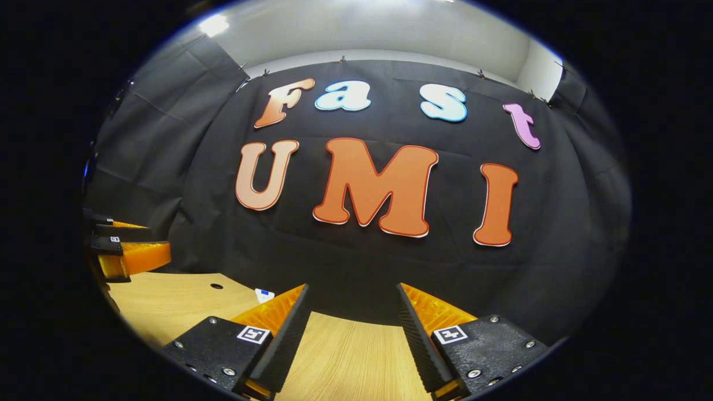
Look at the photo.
<question>Tell me how far it is between the surface at (422, 309) and the surface at (323, 89). [mm] A rough figure will do. Spell it out.</question>
<answer>Nine hundred fourteen millimetres</answer>
<question>Tell me how far it is between the surface at (196, 233) and the surface at (284, 135). [mm] A rough figure will do. Spell it out.</question>
<answer>Seven hundred forty millimetres</answer>
<question>Tell me how far it is between the surface at (320, 159) and the surface at (386, 100). [mm] A rough figure will do. Spell it out.</question>
<answer>Three hundred eighty millimetres</answer>
<question>In this picture, how far from the camera is the surface at (386, 100), in mm? A rough figure will do. Spell it out.</question>
<answer>Six hundred thirty-six millimetres</answer>
<question>what's the gap in depth from the surface at (422, 309) to the surface at (323, 89)
[mm] A rough figure will do. Spell it out.</question>
<answer>Six hundred four millimetres</answer>
<question>Say the depth of the surface at (320, 159). [mm] A rough figure will do. Spell it out.</question>
<answer>Six hundred thirty-five millimetres</answer>
<question>camera to the surface at (196, 233) distance pls
[mm] A rough figure will do. Spell it out.</question>
<answer>Six hundred ninety-seven millimetres</answer>
<question>Let me know the depth of the surface at (284, 135). [mm] A rough figure will do. Spell it out.</question>
<answer>Six hundred eighty-six millimetres</answer>
